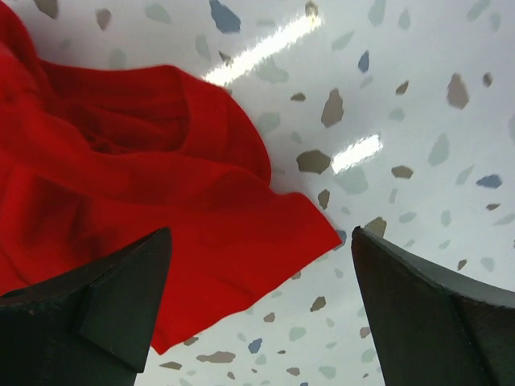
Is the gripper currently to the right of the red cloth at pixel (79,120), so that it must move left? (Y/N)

Y

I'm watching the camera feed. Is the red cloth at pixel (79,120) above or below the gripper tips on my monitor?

The red cloth at pixel (79,120) appears above the gripper tips in the image.

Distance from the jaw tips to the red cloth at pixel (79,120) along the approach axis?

For the fingertips to be even with the red cloth at pixel (79,120), the arm must advance 7.1 centimeters.

